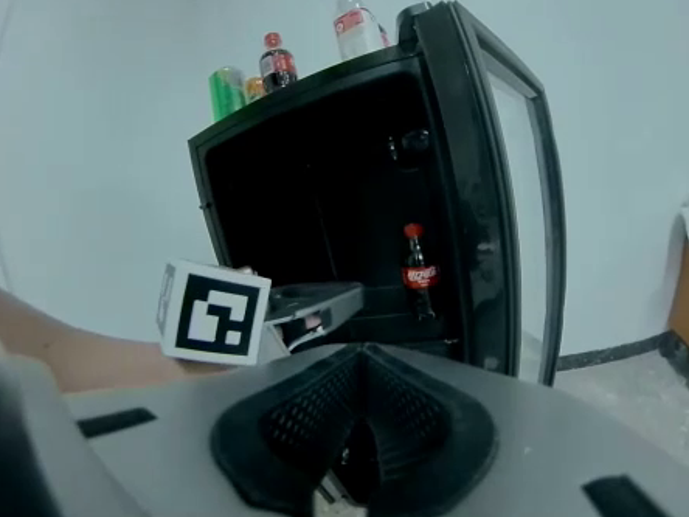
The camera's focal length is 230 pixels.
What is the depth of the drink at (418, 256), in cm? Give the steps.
Real span ≈ 14.5 cm
Edge pixels: (415, 223), (426, 317)
Span in the image = √((426 − 415)² + (317 − 223)²) = 95 px
Depth = focal length × real span ÷ span in the image = 230 × 14.5 ÷ 95 = 35.1 cm
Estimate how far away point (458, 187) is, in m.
0.202
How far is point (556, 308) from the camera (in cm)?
45.2
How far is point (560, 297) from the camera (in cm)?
44.4
